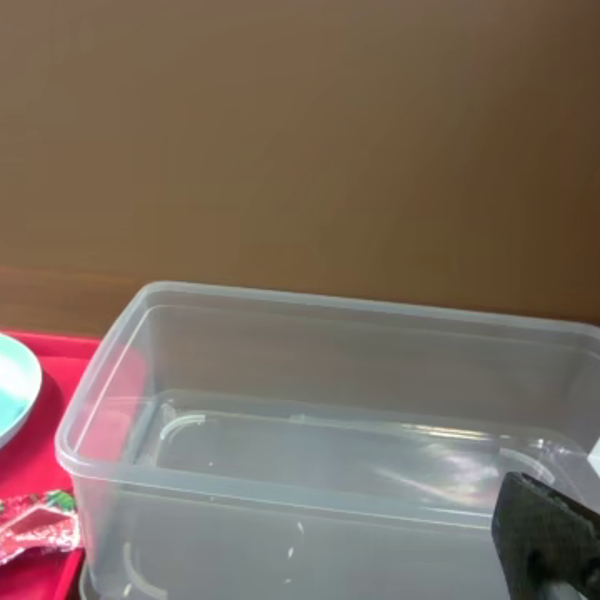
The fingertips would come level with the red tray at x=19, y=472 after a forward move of 18.8 centimeters.
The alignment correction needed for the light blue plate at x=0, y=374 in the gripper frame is 18.3 centimeters to the left and 15.6 centimeters down.
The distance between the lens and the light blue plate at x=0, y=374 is 41.7 centimeters.
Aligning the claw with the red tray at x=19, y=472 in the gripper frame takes 13.6 centimeters to the left and 16.7 centimeters down.
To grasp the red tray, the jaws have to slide left.
